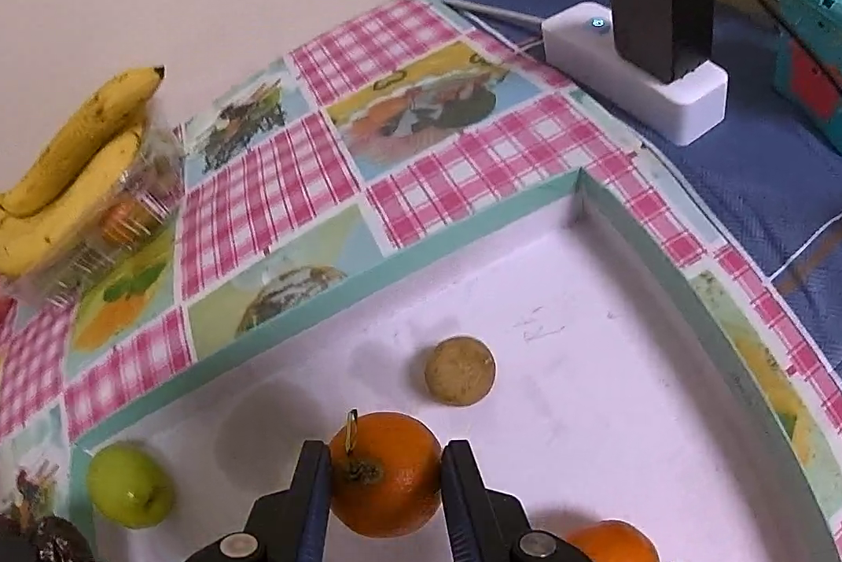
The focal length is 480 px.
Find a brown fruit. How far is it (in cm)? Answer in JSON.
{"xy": [458, 370], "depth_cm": 16.5}
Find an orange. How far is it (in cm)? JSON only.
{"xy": [386, 487], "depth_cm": 11.8}
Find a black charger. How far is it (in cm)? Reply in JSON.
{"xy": [658, 49], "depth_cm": 17.3}
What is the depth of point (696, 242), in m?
0.173
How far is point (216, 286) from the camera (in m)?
0.261
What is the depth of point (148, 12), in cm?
31.8
